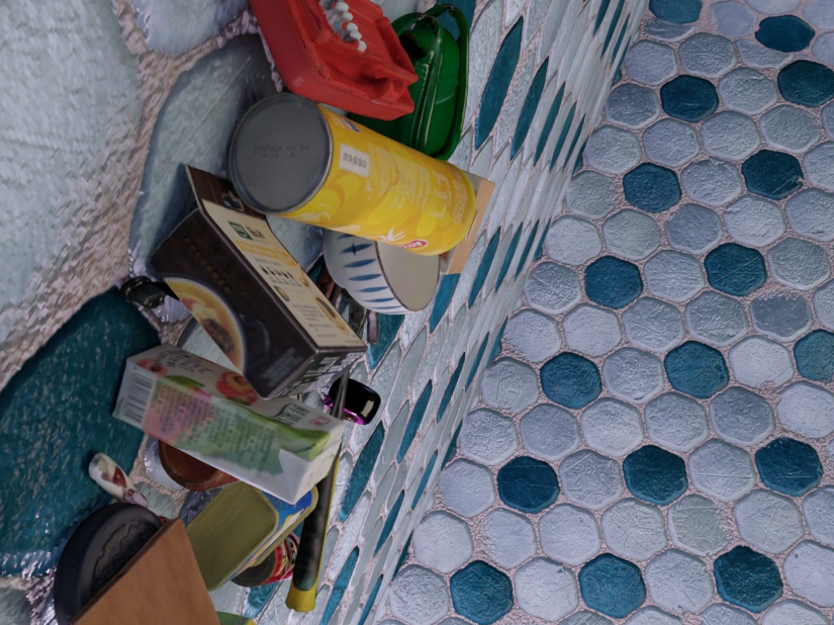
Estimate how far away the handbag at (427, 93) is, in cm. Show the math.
Edges: (459, 8), (398, 141)
True size across the view ≈ 11.6 cm
Size in pixels = √((459 - 398)² + (141 - 8)²) = 146 px
Focal length ≈ 930 px
Distance from the camera = focal length × true size / size in pixels = 930 × 11.6 / 146 = 73.9 cm
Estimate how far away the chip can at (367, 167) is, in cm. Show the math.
Edges: (233, 132), (465, 237)
True size across the view ≈ 16.6 cm
Size in pixels = √((465 - 233)² + (237 - 132)²) = 255 px
Distance from the camera = focal length × true size / size in pixels = 930 × 16.6 / 255 = 60.5 cm
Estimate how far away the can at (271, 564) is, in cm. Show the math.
Edges: (237, 585), (298, 537)
True size across the view ≈ 7.5 cm
Size in pixels = √((298 - 237)² + (585 - 537)²) = 78 px
Distance from the camera = focal length × true size / size in pixels = 930 × 7.5 / 78 = 89.4 cm
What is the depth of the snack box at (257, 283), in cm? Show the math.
Edges: (185, 168), (355, 359)
True size across the view ≈ 14.8 cm
Size in pixels = √((355 - 185)² + (359 - 168)²) = 256 px
Distance from the camera = focal length × true size / size in pixels = 930 × 14.8 / 256 = 53.8 cm
